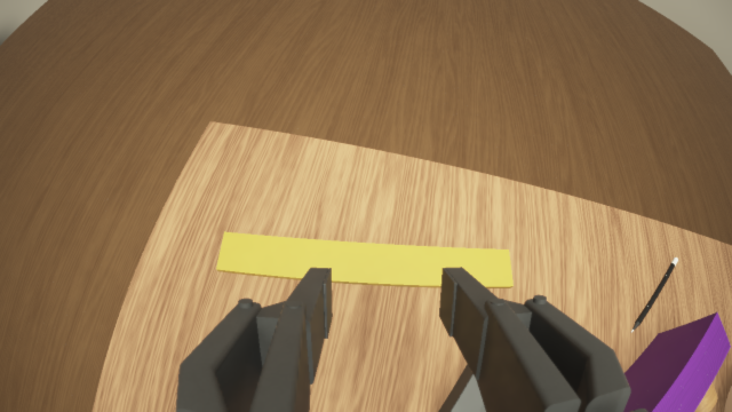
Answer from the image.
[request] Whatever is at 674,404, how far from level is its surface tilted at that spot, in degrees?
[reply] 0°
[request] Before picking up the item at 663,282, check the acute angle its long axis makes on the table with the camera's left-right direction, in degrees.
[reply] 32°
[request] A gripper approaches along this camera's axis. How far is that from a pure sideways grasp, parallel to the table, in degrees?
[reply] 61°
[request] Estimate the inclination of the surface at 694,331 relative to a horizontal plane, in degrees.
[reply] 90°
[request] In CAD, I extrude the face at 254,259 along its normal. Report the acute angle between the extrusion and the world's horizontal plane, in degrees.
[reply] 90°
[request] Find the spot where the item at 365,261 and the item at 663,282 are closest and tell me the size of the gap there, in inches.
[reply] 6 inches
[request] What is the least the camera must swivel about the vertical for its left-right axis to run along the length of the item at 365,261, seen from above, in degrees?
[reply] 2°
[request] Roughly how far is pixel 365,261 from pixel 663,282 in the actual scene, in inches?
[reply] 14 inches
